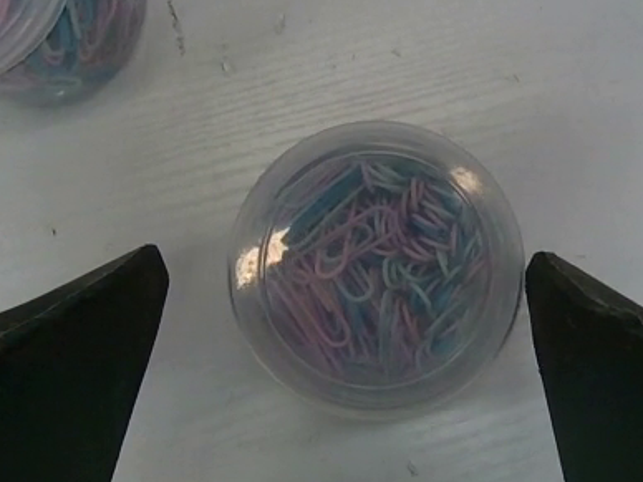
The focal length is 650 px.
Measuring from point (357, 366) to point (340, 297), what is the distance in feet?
0.048

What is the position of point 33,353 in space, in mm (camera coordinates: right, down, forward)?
(-41, 16, 96)

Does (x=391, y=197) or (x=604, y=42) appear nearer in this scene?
(x=391, y=197)

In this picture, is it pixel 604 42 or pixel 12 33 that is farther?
pixel 604 42

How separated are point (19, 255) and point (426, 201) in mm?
118

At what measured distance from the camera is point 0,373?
3.48 inches

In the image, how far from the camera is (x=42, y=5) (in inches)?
5.10

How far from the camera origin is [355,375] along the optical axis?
0.135 metres

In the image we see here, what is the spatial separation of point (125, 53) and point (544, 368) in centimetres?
13.2

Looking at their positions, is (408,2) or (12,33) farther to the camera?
(408,2)

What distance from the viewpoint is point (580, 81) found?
0.569 feet

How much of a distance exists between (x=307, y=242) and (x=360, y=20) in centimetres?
7.4

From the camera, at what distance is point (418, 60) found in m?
0.175

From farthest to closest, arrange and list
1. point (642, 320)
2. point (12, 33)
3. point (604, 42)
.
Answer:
point (604, 42) > point (12, 33) > point (642, 320)

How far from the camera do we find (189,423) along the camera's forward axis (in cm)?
18.8

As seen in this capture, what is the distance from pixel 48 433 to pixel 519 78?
0.141 metres

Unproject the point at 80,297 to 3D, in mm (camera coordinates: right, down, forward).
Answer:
(-41, 9, 114)

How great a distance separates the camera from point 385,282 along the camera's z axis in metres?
0.135

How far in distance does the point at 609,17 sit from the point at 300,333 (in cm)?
12.2

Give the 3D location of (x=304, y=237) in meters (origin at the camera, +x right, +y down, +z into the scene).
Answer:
(-0.003, -0.001, 0.136)

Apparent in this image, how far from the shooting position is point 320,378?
0.445ft

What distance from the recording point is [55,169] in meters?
0.183

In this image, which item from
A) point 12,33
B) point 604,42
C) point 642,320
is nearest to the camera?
point 642,320
